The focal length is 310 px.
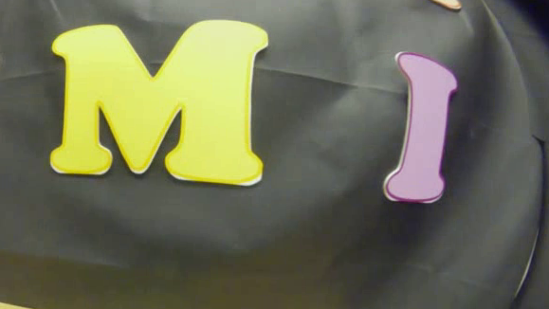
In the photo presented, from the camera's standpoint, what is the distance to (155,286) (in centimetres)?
45.8

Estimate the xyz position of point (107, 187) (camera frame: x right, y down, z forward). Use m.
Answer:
(-0.263, 0.052, 0.428)

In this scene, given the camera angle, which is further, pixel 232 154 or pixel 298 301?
pixel 298 301

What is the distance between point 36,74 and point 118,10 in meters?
0.195

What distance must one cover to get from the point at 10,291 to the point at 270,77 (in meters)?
0.702

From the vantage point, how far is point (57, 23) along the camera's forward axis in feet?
1.352

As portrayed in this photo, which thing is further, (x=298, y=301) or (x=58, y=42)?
(x=298, y=301)

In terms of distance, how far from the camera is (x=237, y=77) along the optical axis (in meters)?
0.472

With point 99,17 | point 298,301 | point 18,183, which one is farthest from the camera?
point 298,301

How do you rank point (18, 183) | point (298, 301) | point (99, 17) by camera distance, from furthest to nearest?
point (298, 301) > point (99, 17) > point (18, 183)

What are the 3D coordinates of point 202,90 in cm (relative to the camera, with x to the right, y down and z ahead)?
(-10.3, -11.5, 46.0)

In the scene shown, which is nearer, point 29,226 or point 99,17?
point 29,226

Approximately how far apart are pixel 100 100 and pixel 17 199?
252 mm

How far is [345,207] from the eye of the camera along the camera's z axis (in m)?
0.506

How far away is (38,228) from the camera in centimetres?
39.3

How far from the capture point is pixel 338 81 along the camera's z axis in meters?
0.506

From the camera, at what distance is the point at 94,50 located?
42.6 cm

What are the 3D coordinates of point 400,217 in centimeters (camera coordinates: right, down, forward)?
(24.8, 11.0, 53.5)

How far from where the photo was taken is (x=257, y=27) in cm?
48.5

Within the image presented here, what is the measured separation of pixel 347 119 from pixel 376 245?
26.0 centimetres

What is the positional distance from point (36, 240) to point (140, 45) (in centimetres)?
43.6

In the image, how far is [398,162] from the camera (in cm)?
50.9

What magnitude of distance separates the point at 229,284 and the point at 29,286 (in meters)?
0.413
